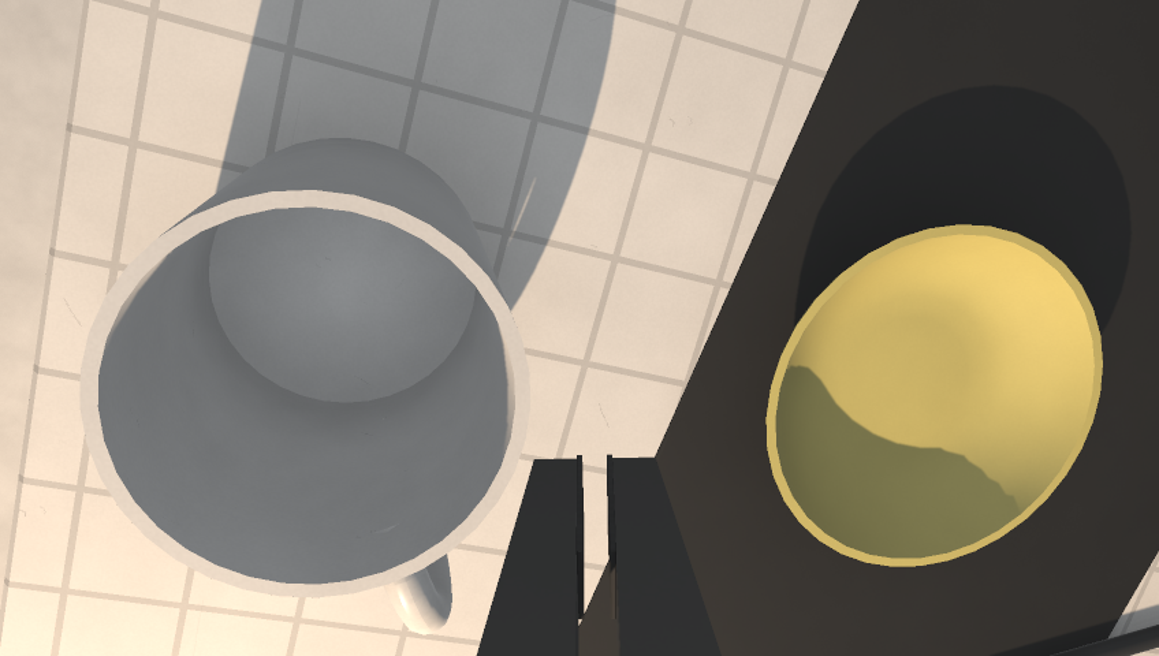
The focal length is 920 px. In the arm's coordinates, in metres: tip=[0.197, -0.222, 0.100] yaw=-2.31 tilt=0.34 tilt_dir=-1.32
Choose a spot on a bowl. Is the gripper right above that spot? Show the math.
Bowl: at (934, 395)
Where the gripper would land: (509, 295)
Error right in the image ≈ 0.143 m
Error up in the image ≈ -0.044 m
Image right, in the arm's axes = (cos(yaw), sin(yaw)) = (cos(-2.31), sin(-2.31)) = (-0.674, -0.739)
Image up, in the arm's axes = (-sin(yaw), cos(yaw)) = (0.739, -0.674)
Move = error right × image right + error up × image up = 0.143 × (-0.674, -0.739) + (-0.044) × (0.739, -0.674) = (-0.129, -0.076) m
New position = tip + move = (0.197, -0.222) + (-0.129, -0.076) = (0.068, -0.298) m
Distance to move = √((-0.129)² + (-0.076)²) = 0.150 m
Lined up (within 0.02 m)? 0.150 ≥ 0.02, so no
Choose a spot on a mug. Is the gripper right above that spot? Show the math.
Mug: at (312, 381)
Where the gripper would land: (509, 295)
Error right in the image ≈ -0.060 m
Error up in the image ≈ -0.021 m
Image right, in the arm's axes = (cos(yaw), sin(yaw)) = (cos(-2.31), sin(-2.31)) = (-0.674, -0.739)
Image up, in the arm's axes = (-sin(yaw), cos(yaw)) = (0.739, -0.674)
Move = error right × image right + error up × image up = -0.060 × (-0.674, -0.739) + (-0.021) × (0.739, -0.674) = (0.025, 0.058) m
New position = tip + move = (0.197, -0.222) + (0.025, 0.058) = (0.222, -0.164) m
Distance to move = √(0.025² + 0.058²) = 0.063 m
Lined up (within 0.02 m)? 0.063 ≥ 0.02, so no
